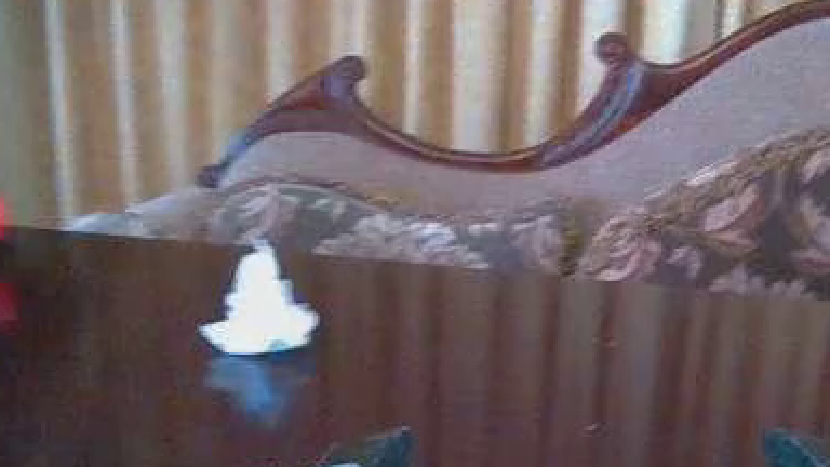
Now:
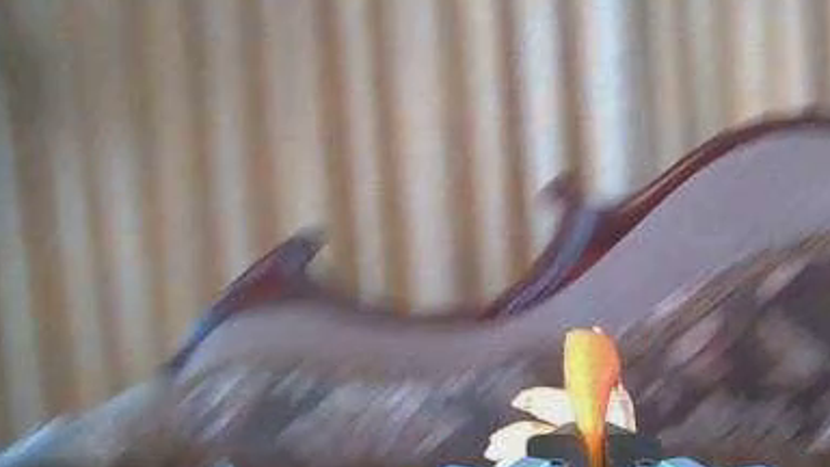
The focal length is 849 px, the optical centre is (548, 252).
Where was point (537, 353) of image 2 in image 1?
[572, 203]
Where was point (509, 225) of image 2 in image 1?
[557, 77]
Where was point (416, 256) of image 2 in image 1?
[457, 98]
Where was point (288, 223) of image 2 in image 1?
[334, 49]
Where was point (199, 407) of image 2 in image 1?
[239, 213]
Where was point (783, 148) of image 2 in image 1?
out of view
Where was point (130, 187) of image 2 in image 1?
out of view
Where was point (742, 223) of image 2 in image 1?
[793, 103]
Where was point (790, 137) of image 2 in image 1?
out of view
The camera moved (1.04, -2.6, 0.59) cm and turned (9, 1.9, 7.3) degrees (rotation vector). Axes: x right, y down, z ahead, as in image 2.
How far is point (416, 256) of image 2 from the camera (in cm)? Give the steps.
Same point in image 1: (457, 98)
Lens distortion: small
Corrected for the turn = (457, 98) rotated by (-9, -1.9, -7.3) degrees = (420, 247)
Parallax in y = 247 - 256 = -9 px, too small to triangulate
Depth: about 234.6 cm
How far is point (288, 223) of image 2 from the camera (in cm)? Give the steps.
Same point in image 1: (334, 49)
Lens distortion: small
Corrected for the turn = (334, 49) rotated by (-9, -1.9, -7.3) degrees = (293, 214)
Parallax in y = 214 - 223 = -9 px, too small to triangulate
Depth: about 234.8 cm
